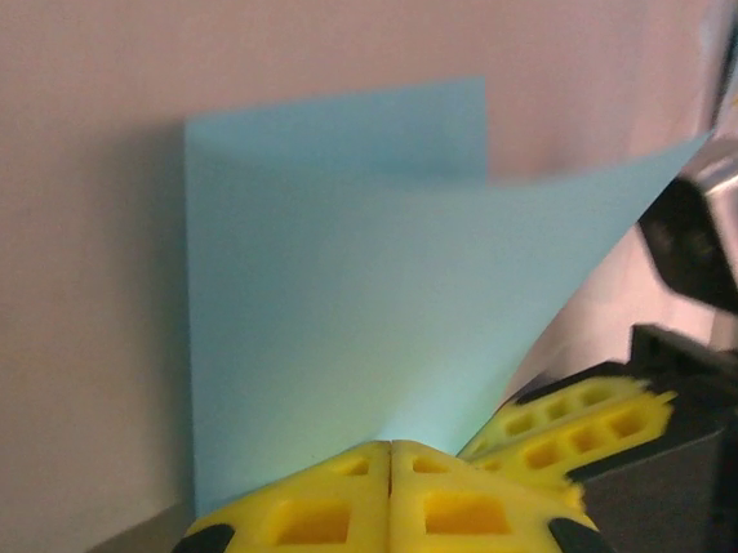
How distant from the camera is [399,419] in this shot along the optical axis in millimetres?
113

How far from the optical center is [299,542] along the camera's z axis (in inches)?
2.80

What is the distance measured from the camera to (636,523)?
0.118 metres

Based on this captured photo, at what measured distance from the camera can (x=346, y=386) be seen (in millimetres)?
98

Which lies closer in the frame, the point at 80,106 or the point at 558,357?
the point at 80,106

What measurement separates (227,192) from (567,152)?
0.424 feet

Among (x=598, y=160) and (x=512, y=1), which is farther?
(x=598, y=160)

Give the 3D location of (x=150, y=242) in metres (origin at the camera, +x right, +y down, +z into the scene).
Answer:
(-0.031, -0.005, 0.072)

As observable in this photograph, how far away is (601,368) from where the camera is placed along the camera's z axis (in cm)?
16.3

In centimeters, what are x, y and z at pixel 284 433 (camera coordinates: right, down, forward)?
(-1.5, 2.8, 9.0)

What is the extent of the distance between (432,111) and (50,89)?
0.075m

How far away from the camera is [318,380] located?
0.304 ft

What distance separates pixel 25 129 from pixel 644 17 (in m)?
0.224

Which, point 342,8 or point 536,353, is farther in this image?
point 536,353

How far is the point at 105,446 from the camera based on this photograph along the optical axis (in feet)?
0.238

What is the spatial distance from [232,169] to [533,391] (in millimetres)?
128

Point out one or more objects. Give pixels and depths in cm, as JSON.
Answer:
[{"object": "sheet", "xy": [343, 293], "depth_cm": 9.3}]

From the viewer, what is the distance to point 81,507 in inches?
2.82
